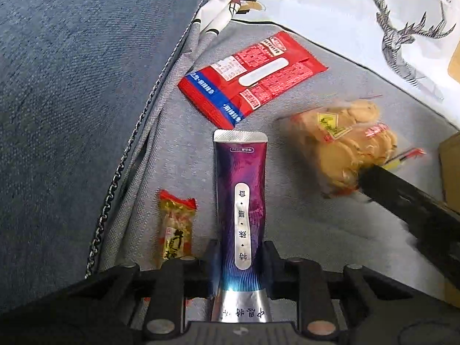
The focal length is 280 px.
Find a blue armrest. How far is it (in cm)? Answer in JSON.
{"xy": [48, 83], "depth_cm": 6.0}
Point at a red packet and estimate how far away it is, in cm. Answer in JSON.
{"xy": [252, 78], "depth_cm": 21.9}
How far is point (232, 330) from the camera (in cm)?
6.1
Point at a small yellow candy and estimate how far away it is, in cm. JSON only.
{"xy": [175, 226], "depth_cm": 15.5}
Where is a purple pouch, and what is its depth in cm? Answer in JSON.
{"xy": [241, 193], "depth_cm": 15.5}
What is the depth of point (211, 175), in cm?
18.8
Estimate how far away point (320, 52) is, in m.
0.27
